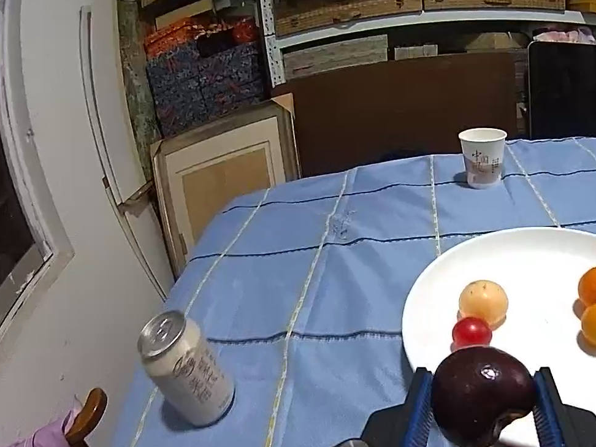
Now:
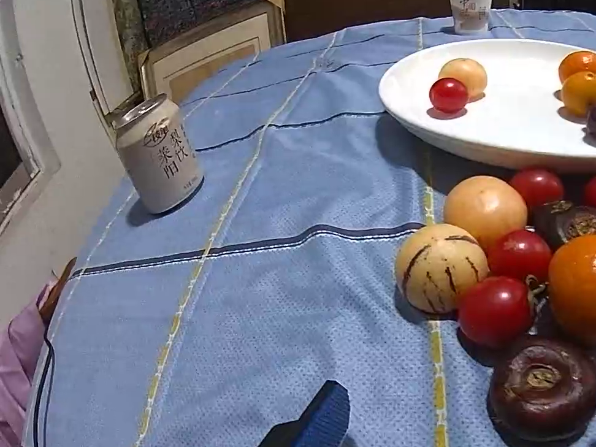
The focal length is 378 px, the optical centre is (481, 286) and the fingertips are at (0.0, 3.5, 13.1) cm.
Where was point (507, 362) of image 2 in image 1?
out of view
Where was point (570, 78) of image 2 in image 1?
[590, 308]
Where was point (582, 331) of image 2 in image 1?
out of view
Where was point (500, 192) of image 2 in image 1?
out of view
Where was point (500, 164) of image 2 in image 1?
out of view
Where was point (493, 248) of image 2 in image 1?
out of view
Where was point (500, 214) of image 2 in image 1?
out of view
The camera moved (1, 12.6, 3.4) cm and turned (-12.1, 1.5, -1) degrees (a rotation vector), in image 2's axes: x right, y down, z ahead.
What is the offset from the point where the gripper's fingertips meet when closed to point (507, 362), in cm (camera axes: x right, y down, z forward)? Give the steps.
Match in image 1: out of view, so can't triangulate
Estimated depth ~ 13.7 cm
Right of the camera = (x - centre x) * depth / focal length = (507 - 481) * 13.7 / 378 = 0.9 cm
Down from the camera = (y - centre y) * depth / focal length = (362 - 286) * 13.7 / 378 = 2.8 cm
From the fingertips = (right, down, depth) - fingertips = (0.9, 2.8, 13.7) - (0.0, 3.5, 13.1) = (0.9, -0.7, 0.6) cm
Between the fingers? maybe
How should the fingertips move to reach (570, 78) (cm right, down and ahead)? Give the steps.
Match in image 1: (590, 308)
Lens distortion: too large to triangulate
Estimated depth ~ 26.3 cm
Right of the camera ~ 7.1 cm
Down from the camera ~ -16.7 cm
From the fingertips = (right, down, depth) - fingertips = (7.1, -16.7, 26.3) - (0.0, 3.5, 13.1) = (7.1, -20.2, 13.2) cm
Between the fingers? no
